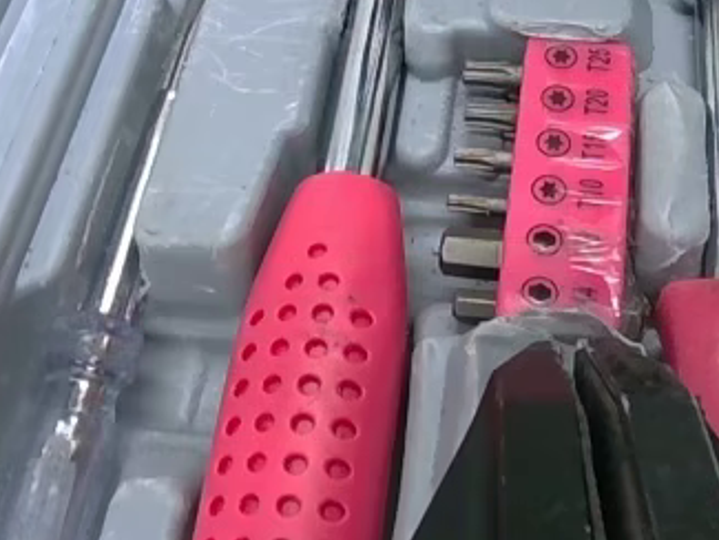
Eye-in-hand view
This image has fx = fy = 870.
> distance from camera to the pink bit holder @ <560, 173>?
113 millimeters.
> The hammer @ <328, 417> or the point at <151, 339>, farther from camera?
The point at <151, 339>.
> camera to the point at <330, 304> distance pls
106 millimeters.
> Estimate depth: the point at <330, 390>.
101 millimeters.
